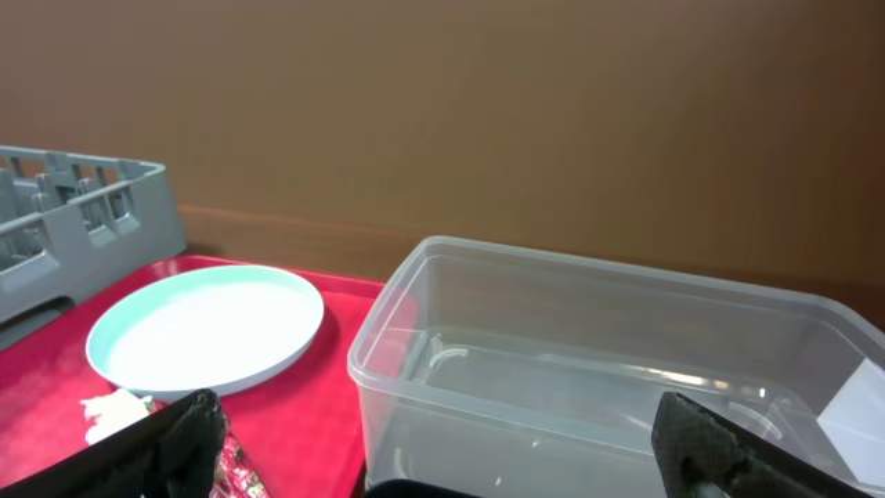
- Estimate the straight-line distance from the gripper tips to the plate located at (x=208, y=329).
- 36.6 centimetres
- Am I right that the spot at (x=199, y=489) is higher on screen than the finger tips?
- no
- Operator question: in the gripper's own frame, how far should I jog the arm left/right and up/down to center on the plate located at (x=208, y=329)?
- left 20.6 centimetres, down 16.0 centimetres
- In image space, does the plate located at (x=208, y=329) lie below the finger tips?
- no
